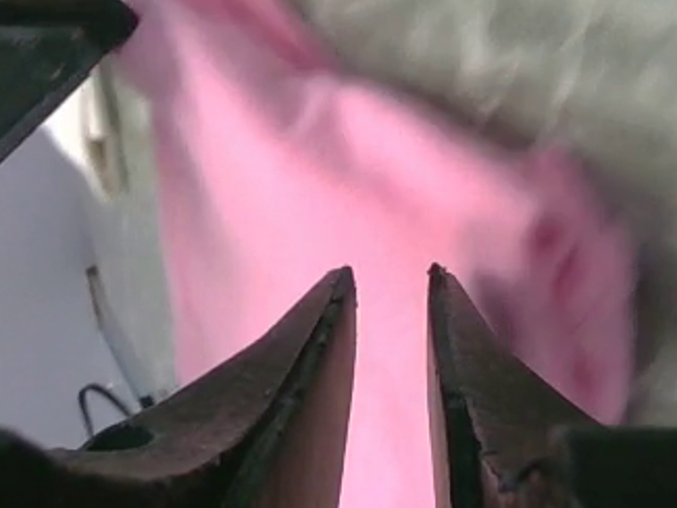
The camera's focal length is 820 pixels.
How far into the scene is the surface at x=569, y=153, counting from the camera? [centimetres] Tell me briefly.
Somewhere near 14.5 cm.

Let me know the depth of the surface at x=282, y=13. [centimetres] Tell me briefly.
Maybe 23.3 cm.

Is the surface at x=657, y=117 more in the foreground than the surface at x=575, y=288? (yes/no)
yes

